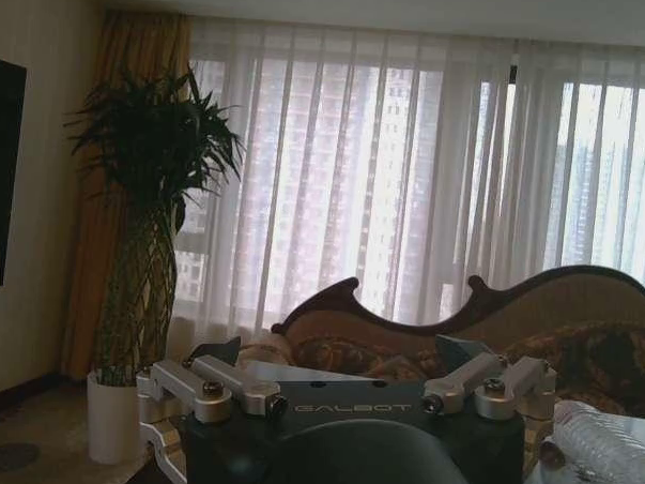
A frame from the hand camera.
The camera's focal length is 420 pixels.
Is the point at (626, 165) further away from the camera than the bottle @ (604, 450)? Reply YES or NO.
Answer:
YES
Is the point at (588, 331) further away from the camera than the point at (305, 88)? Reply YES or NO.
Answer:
NO
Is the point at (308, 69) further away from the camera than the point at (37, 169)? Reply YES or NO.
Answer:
YES
